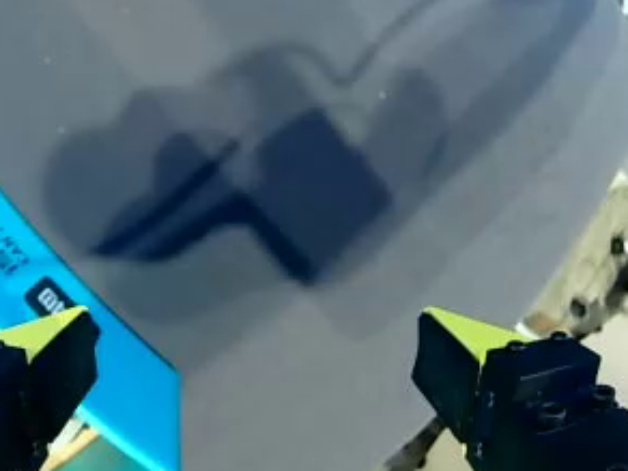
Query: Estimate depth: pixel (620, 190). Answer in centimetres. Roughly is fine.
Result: Approx. 155 cm
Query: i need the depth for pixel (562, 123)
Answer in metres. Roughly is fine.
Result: Approx. 0.44 m
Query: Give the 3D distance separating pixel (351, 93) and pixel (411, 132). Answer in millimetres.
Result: Approx. 65 mm
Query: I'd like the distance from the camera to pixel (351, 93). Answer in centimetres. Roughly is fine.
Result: Approx. 36 cm
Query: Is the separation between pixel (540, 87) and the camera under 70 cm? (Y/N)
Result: Y
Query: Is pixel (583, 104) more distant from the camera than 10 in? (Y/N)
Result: Y
